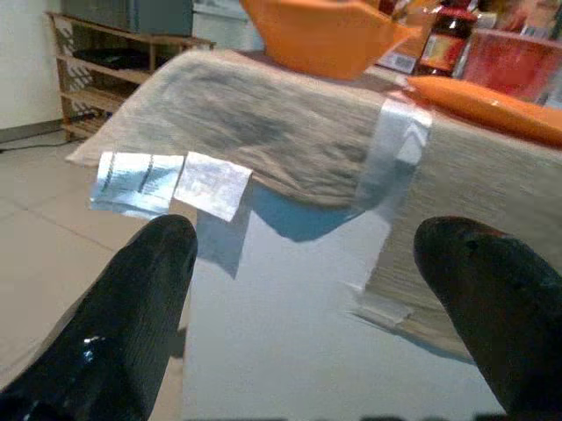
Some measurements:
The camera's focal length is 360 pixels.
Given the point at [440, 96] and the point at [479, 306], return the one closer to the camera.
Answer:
the point at [479, 306]
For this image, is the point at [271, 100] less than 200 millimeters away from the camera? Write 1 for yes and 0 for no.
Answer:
0
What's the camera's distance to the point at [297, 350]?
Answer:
420 millimeters
